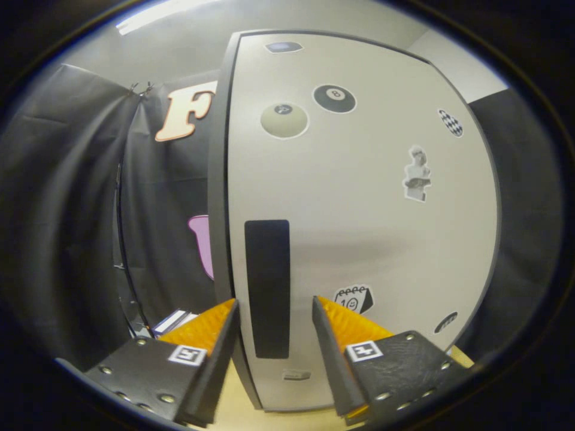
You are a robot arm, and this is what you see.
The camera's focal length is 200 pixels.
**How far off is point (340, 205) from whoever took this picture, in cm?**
15.3 cm.

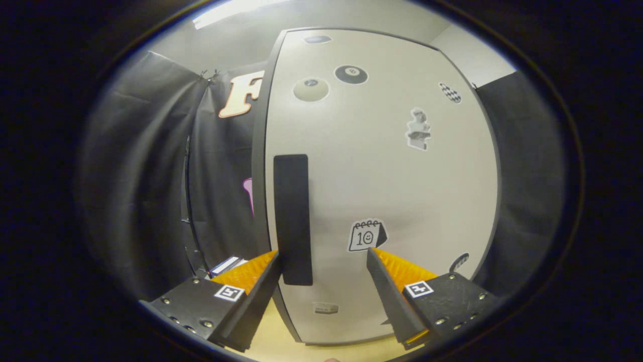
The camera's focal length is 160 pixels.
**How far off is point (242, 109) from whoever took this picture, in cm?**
53.9 cm.

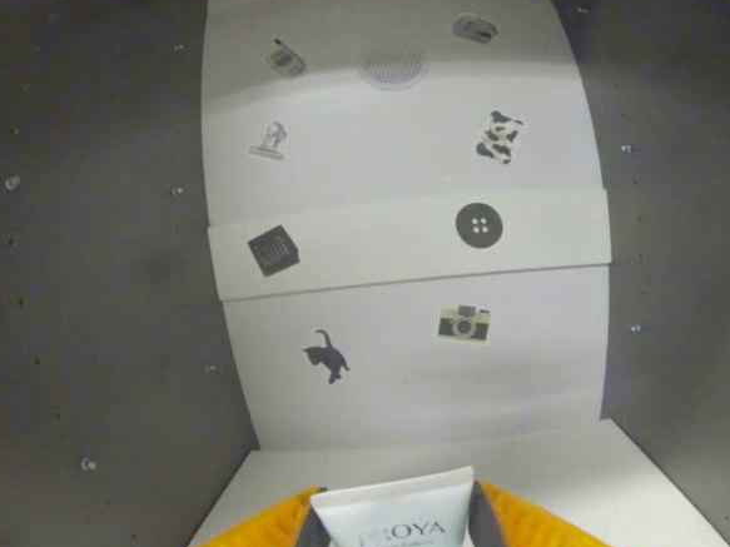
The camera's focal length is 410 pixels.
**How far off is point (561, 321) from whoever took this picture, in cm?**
31.8 cm.

